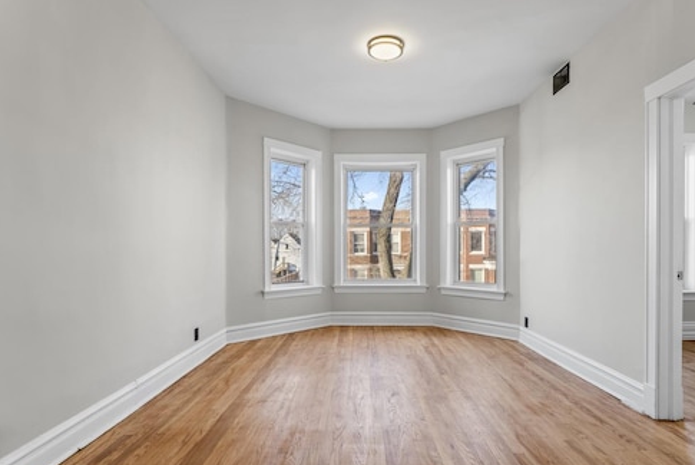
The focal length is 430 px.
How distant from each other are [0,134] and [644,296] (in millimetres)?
3405

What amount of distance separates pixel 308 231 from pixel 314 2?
10.1ft

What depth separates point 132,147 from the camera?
282 centimetres

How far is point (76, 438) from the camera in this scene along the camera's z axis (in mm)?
2141

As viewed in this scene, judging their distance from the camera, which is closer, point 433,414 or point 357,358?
point 433,414

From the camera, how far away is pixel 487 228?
5.25 metres

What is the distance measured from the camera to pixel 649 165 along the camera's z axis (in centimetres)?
261

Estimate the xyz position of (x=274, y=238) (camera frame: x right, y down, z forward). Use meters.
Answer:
(-0.87, 0.09, 5.28)

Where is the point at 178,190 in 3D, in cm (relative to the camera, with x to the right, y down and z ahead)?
(-134, -33, 353)

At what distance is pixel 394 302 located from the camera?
5663mm

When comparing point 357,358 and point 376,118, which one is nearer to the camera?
point 357,358

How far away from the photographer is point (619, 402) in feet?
8.93

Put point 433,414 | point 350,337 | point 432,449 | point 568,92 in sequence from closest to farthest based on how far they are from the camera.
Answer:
point 432,449 < point 433,414 < point 568,92 < point 350,337

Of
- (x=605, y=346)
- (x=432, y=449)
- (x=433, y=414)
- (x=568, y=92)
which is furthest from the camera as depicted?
(x=568, y=92)

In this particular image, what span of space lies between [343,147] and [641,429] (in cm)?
448

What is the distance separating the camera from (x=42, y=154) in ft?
6.61

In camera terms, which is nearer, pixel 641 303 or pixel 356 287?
pixel 641 303

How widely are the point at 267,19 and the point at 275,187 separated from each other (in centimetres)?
241

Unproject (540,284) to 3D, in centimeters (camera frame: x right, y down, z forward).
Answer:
(192, 52, 420)

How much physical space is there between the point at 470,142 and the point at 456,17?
238 cm

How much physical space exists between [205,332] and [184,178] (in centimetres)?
142

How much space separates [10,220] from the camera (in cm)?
181

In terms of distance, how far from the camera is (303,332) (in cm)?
521
